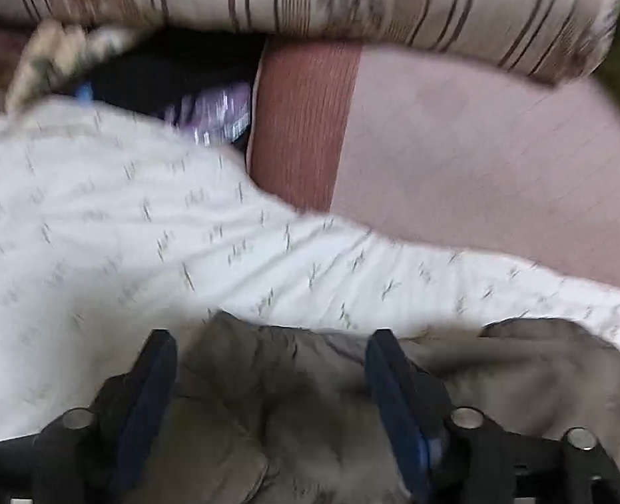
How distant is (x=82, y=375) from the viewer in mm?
277

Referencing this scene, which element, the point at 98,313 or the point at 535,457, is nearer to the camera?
the point at 535,457

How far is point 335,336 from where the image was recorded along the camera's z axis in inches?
12.95

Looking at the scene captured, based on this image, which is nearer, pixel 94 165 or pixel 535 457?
pixel 535 457

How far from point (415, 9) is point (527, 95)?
16.1cm

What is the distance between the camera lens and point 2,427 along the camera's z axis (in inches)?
9.07

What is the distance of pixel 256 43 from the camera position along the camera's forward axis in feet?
1.46

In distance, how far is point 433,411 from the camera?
82 millimetres

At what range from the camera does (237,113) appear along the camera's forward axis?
46.4 cm

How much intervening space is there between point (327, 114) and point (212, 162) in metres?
0.14

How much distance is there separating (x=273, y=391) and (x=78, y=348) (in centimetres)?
16.2

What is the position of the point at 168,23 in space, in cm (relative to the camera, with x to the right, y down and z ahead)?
(-14.3, -23.8, 36.0)

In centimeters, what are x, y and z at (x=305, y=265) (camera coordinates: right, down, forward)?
(-0.4, 1.2, 39.5)

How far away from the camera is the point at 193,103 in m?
0.46

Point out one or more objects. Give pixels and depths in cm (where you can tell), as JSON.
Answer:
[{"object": "bed", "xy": [10, 265], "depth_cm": 31.3}, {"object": "grey garment", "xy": [276, 486]}]

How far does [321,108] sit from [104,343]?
30.0 centimetres

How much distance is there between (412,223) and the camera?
1.415 ft
